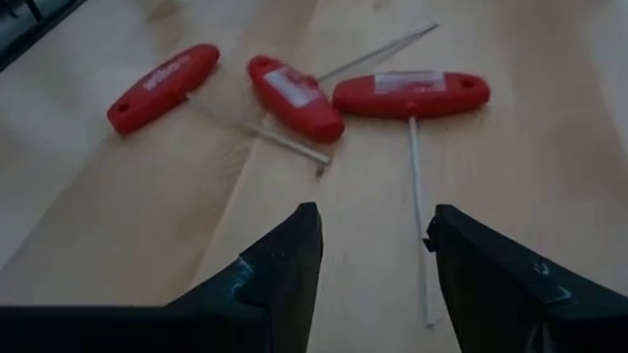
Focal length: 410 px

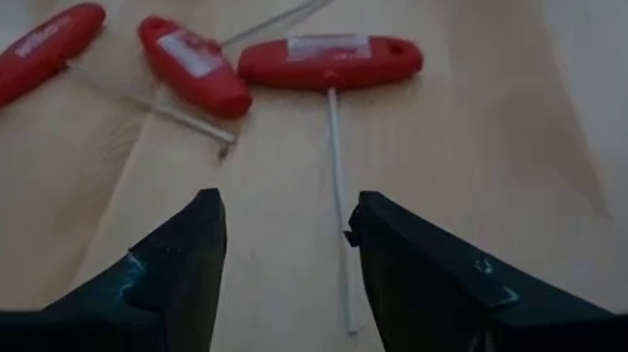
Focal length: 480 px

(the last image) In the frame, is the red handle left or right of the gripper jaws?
Left
